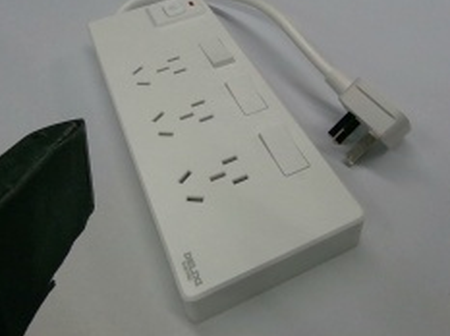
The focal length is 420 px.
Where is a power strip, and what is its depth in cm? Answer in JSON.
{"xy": [257, 211], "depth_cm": 18.6}
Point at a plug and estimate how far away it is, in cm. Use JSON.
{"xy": [373, 114], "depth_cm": 21.3}
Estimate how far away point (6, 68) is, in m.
0.307
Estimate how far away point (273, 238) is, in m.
0.177
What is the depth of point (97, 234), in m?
0.209
